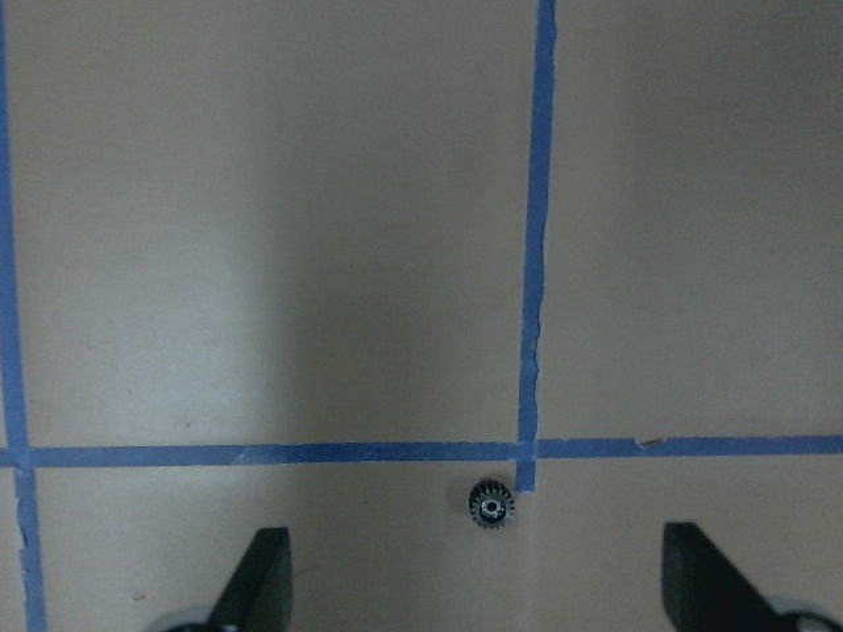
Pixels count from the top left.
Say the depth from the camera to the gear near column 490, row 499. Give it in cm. 29.8
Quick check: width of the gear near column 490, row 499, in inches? 0.8
